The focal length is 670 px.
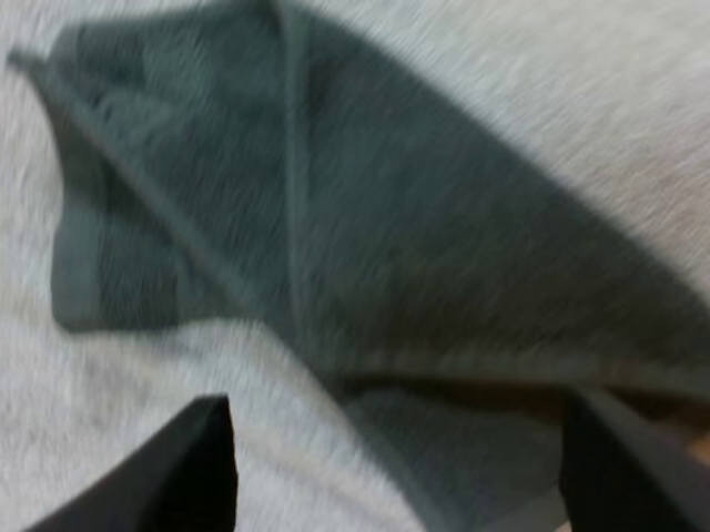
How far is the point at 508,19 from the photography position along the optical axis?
0.891ft

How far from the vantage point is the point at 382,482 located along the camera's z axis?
10.13 inches

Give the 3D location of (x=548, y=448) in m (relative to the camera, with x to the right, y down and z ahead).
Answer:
(0.068, 0.064, 0.251)

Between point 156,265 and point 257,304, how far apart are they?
4.8 centimetres

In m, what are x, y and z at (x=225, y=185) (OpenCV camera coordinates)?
(-0.057, -0.038, 0.279)

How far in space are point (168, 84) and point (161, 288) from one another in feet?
0.29

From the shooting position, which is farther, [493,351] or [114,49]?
[114,49]

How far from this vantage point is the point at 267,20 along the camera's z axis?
289 millimetres

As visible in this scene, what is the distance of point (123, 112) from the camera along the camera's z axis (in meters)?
0.29

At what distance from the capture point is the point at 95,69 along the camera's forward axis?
0.987ft

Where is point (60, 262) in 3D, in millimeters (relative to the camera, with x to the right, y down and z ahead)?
(-130, -6, 292)

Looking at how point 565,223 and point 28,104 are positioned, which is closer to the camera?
point 565,223

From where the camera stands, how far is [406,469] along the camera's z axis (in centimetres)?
25.6

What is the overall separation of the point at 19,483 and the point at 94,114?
15.9 centimetres

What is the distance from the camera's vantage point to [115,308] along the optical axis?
0.28 meters

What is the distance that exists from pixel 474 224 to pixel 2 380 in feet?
0.68

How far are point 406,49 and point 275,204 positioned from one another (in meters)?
0.08

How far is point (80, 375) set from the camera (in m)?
0.28

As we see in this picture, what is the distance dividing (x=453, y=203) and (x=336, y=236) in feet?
0.15

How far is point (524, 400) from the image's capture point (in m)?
0.25
